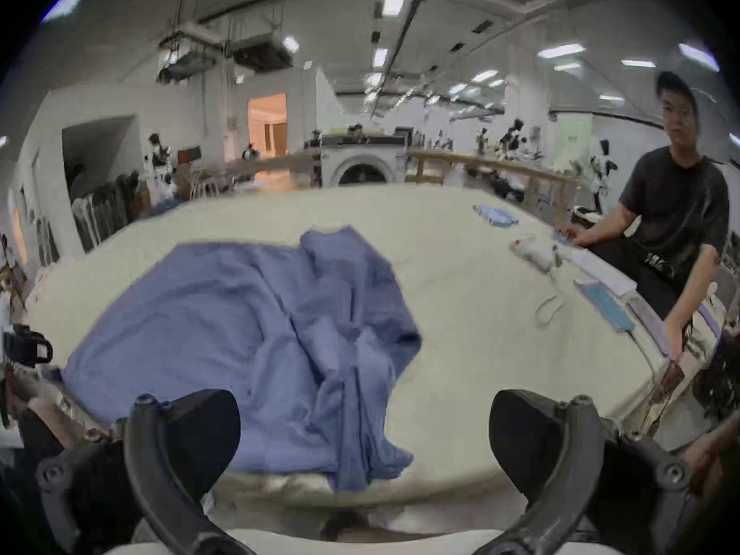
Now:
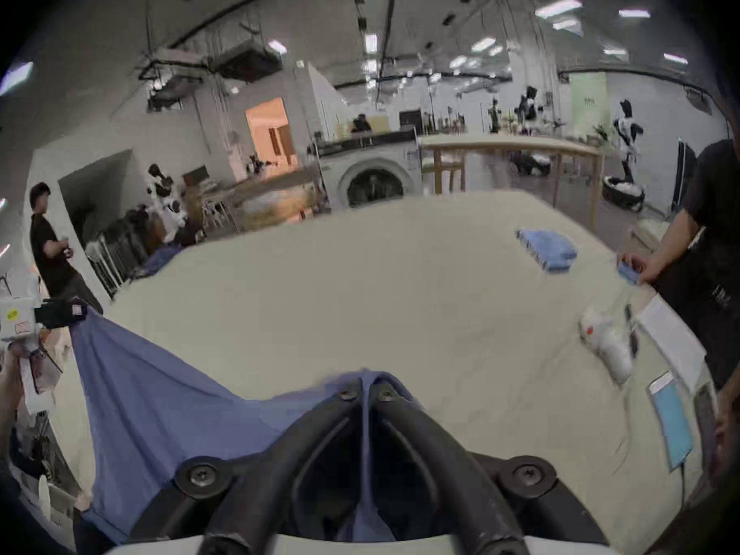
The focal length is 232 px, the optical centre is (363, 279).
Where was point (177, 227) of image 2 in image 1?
[164, 199]
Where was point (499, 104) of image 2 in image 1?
[487, 133]
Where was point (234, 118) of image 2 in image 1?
[236, 106]
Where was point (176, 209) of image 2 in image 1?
[167, 181]
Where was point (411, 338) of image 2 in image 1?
[392, 236]
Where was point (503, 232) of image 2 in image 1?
[463, 206]
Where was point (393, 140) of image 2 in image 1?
[387, 143]
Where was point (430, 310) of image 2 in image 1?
[405, 228]
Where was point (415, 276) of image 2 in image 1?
[395, 215]
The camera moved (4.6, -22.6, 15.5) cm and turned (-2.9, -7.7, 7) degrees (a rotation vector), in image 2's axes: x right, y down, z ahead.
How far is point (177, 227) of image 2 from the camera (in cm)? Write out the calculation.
In image 1: (164, 199)
Lens distortion: too large to triangulate
Depth ≈ 296.1 cm
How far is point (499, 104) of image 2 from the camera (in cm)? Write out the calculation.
In image 1: (487, 133)
Lens distortion: too large to triangulate
Depth ≈ 416.6 cm
